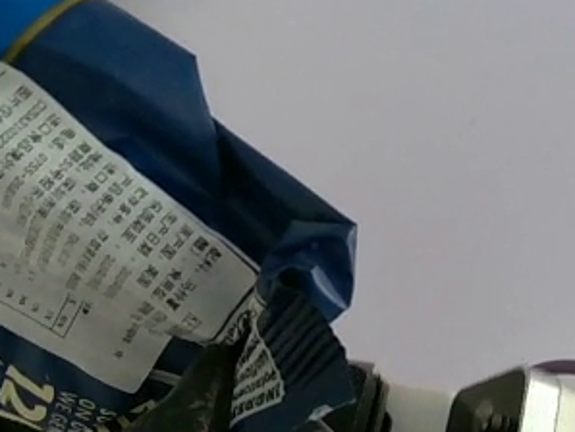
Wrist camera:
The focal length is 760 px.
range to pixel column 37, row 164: 14 cm
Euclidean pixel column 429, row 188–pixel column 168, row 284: 48 cm
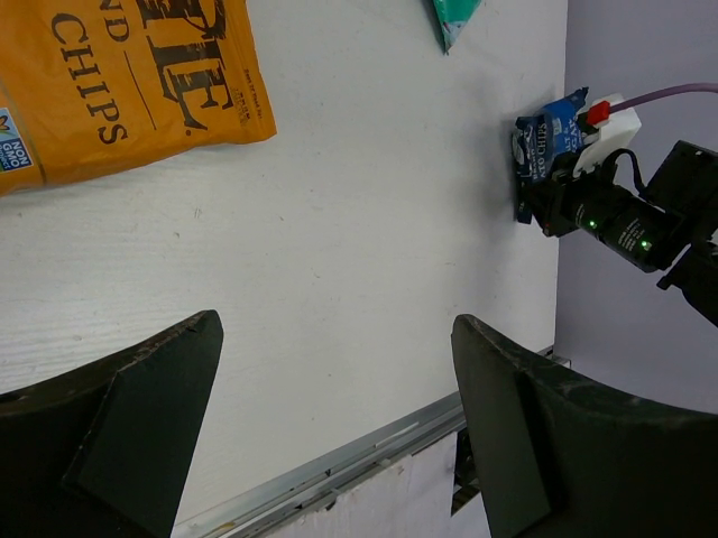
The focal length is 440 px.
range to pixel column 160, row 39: 22 cm
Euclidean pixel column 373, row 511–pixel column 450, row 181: 35 cm
